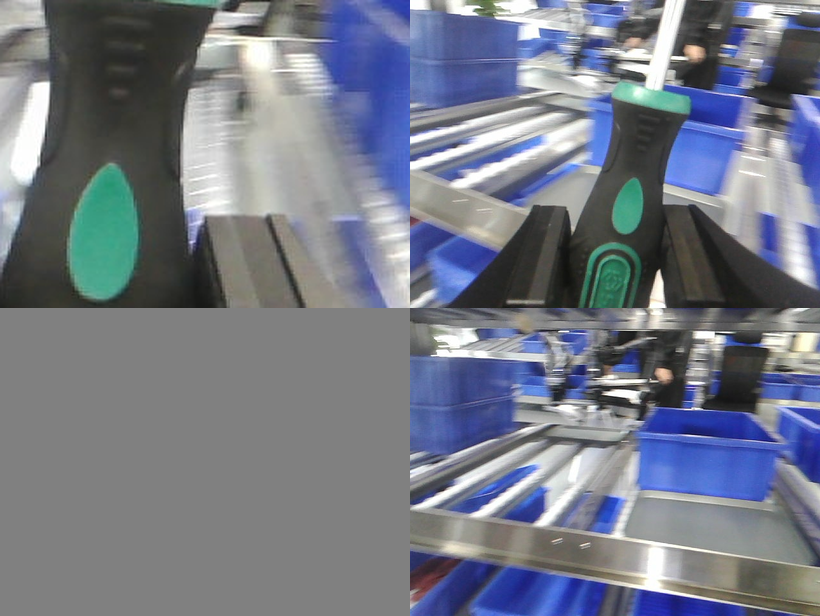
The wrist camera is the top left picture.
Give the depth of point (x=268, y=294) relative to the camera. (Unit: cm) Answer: 10.0 cm
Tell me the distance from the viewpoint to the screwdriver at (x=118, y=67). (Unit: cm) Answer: 10.7 cm
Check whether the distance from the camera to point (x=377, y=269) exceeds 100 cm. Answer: nope
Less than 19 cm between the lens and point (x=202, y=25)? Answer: yep
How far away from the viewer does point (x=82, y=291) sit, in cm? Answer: 10.1 cm
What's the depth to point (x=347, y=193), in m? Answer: 0.832 m
